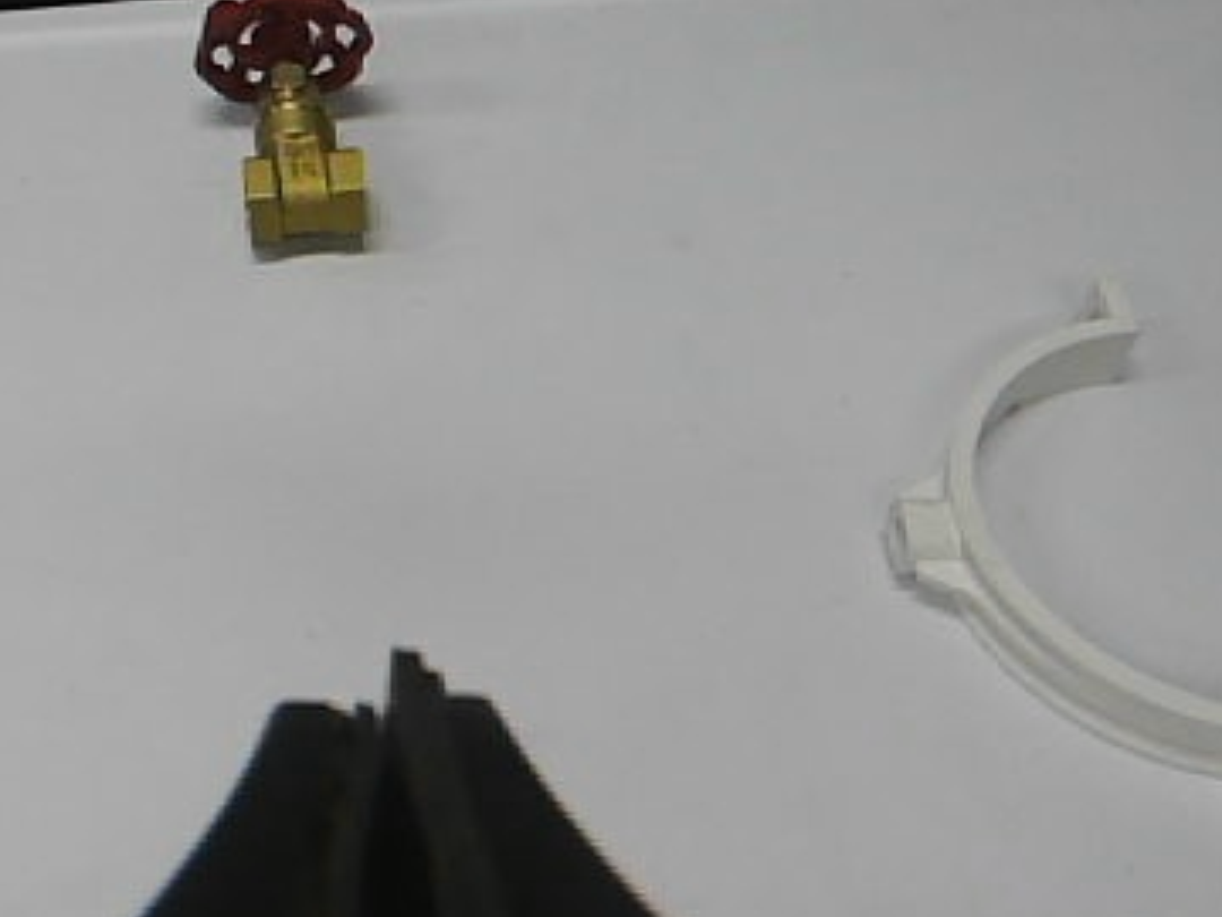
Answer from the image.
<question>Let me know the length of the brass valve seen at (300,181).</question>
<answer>approximately 0.054 metres</answer>
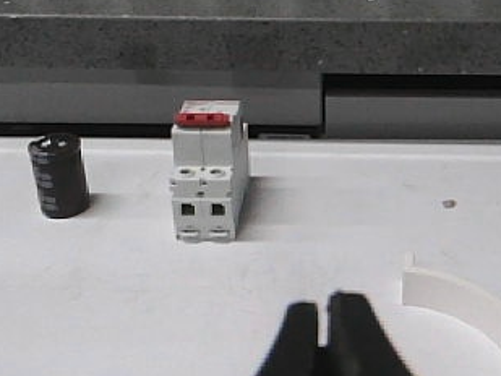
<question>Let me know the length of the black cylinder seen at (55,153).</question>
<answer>approximately 0.052 metres</answer>
